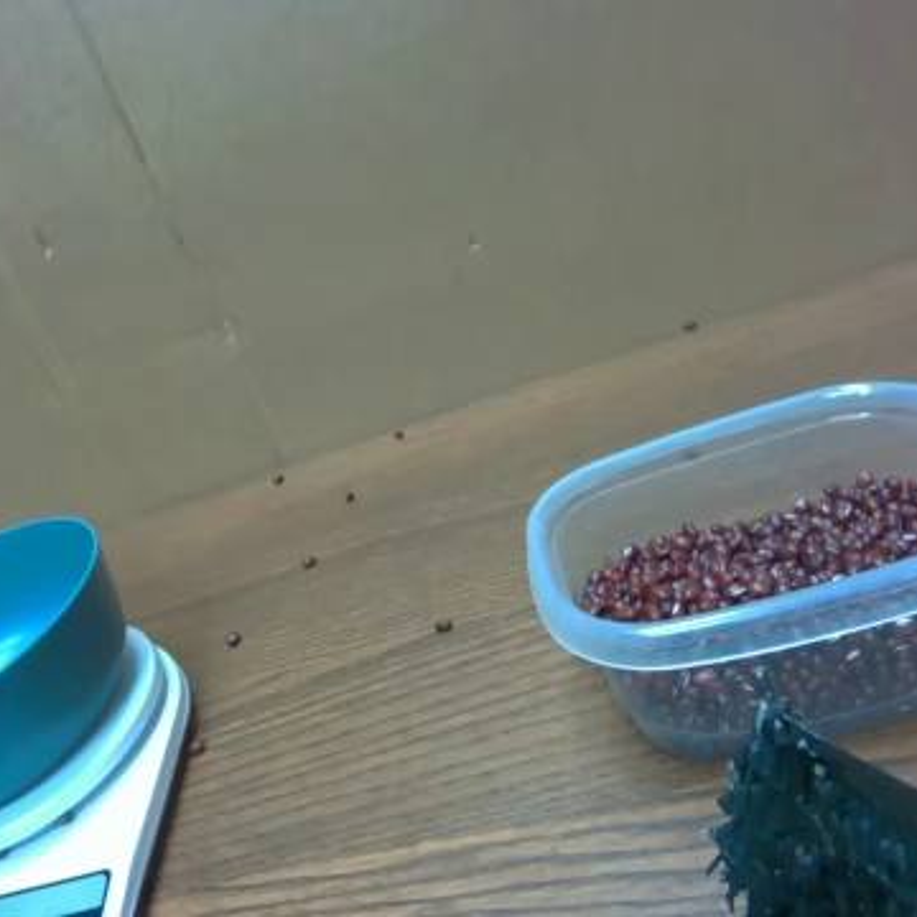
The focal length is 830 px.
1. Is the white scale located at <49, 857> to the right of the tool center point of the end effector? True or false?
false
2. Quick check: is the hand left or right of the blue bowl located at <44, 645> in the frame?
right
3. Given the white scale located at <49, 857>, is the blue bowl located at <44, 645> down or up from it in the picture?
up
